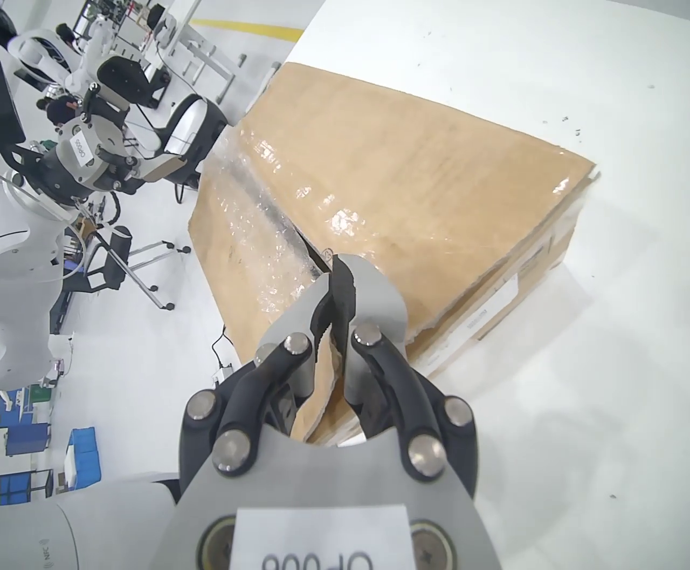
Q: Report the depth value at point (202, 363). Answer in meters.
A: 1.658
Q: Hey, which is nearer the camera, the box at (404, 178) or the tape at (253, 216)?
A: box
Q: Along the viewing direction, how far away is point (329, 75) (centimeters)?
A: 21.8
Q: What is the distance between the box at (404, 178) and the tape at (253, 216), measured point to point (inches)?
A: 5.6
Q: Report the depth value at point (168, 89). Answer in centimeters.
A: 323.6
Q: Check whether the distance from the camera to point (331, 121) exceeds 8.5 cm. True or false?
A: true
